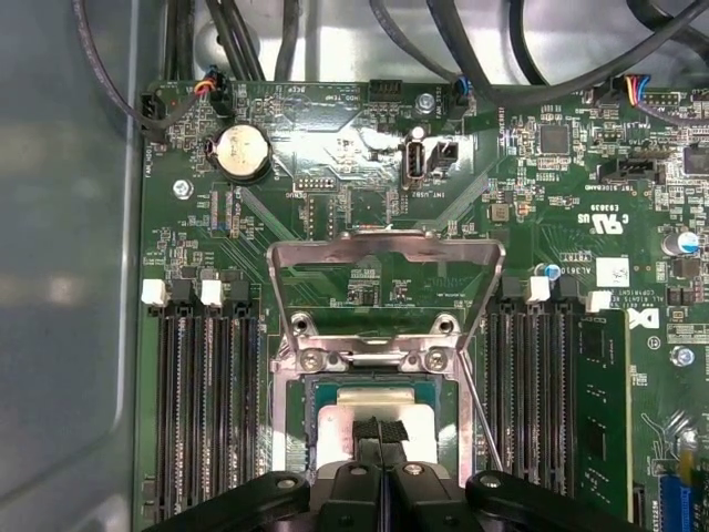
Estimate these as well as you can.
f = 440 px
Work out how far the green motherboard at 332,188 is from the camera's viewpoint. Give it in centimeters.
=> Its depth is about 17.3 centimeters.
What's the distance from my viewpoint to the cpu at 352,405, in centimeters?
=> Close to 16.1 centimeters.
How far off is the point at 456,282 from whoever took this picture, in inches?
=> It's about 6.8 inches away.
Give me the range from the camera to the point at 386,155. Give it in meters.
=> Depth: 0.174 meters.
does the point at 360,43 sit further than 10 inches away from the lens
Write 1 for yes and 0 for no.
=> 0
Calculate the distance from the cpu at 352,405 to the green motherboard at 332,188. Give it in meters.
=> 0.083 meters
